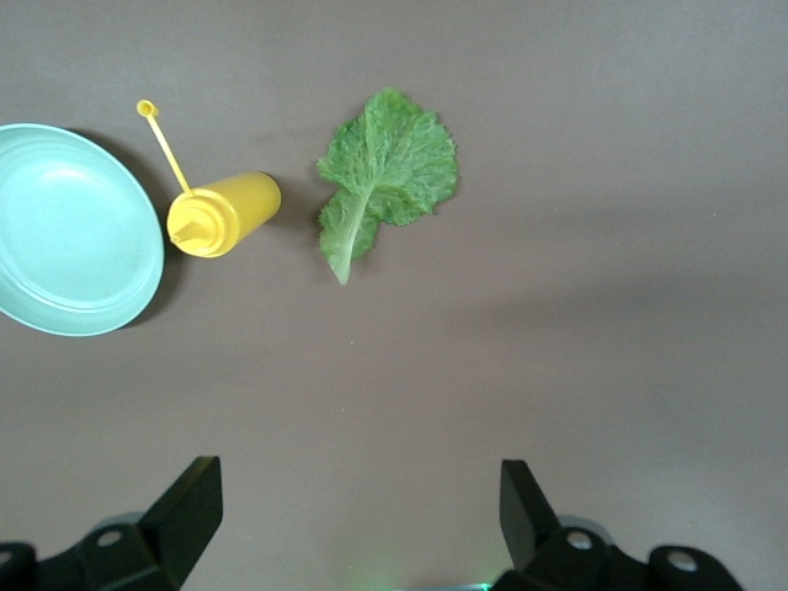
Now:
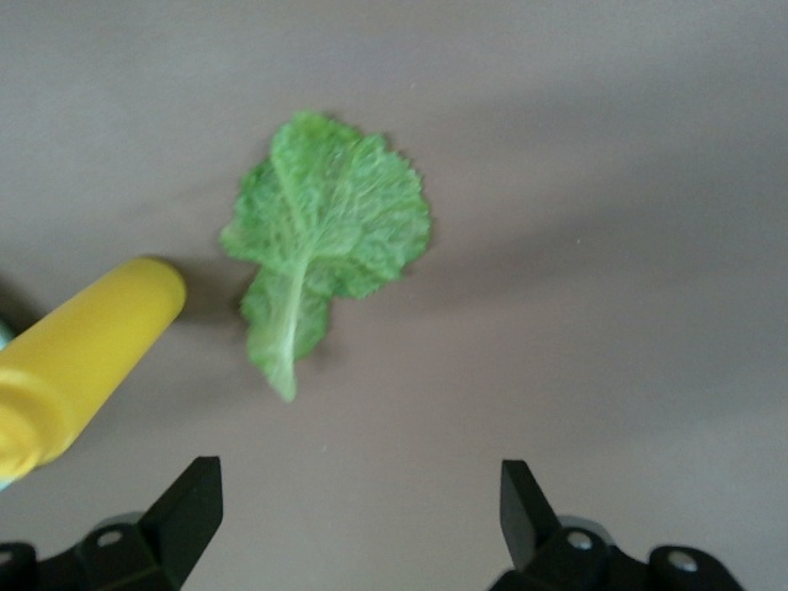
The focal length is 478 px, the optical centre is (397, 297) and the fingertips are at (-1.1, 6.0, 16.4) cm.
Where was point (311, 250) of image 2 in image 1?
[377, 181]
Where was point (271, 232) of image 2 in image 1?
[350, 166]
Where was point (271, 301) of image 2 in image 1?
[343, 212]
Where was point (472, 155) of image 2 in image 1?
[491, 137]
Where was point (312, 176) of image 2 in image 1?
[386, 131]
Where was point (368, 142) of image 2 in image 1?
[426, 115]
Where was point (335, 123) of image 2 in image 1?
[406, 101]
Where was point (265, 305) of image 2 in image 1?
[338, 215]
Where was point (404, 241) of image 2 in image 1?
[438, 187]
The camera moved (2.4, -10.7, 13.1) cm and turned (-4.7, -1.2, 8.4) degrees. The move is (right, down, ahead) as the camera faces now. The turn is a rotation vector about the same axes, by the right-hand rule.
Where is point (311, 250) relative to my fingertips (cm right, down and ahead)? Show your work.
Match in image 1: (377, 181)
Lens distortion: small
With the camera's turn undone = (377, 181) rotated by (4.7, 1.2, -8.4) degrees = (367, 142)
Shift in y = 142 - 250 = -108 px
Pixels from centre = 142 - 297 = -155 px
Depth = (focal length · move down - pixels from centre · move ahead) / shift = (478 · (-10.7) - (-155) · 13.1) / (-108) = (-5114.6 - (-2030.5)) / (-108) = -3084.1 / (-108) = 28.6 cm
Right of the camera = (x - centre x) · depth / focal length = (311 - 397) · 28.6 / 478 = -5.1 cm
Down from the camera = (y - centre y) · depth / focal length = (250 - 297) · 28.6 / 478 = -2.8 cm
From the fingertips = (right, down, depth) - fingertips = (-5.1, -2.8, 28.6) - (-1.1, 6.0, 16.4) = (-4.0, -8.8, 12.2) cm
Between the fingers? no
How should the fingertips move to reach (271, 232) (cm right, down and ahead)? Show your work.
Match in image 1: (350, 166)
Lens distortion: small
With the camera's turn undone = (350, 166) rotated by (4.7, 1.2, -8.4) degrees = (337, 131)
Shift in y = 131 - 232 = -101 px
Pixels from centre = 131 - 297 = -166 px
Depth = (focal length · move down - pixels from centre · move ahead) / shift = (478 · (-10.7) - (-166) · 13.1) / (-101) = (-5114.6 - (-2174.6)) / (-101) = -2940 / (-101) = 29.1 cm
Right of the camera = (x - centre x) · depth / focal length = (271 - 397) · 29.1 / 478 = -7.7 cm
Down from the camera = (y - centre y) · depth / focal length = (232 - 297) · 29.1 / 478 = -4.0 cm
From the fingertips = (right, down, depth) - fingertips = (-7.7, -4.0, 29.1) - (-1.1, 6.0, 16.4) = (-6.6, -10.0, 12.7) cm
Between the fingers? no
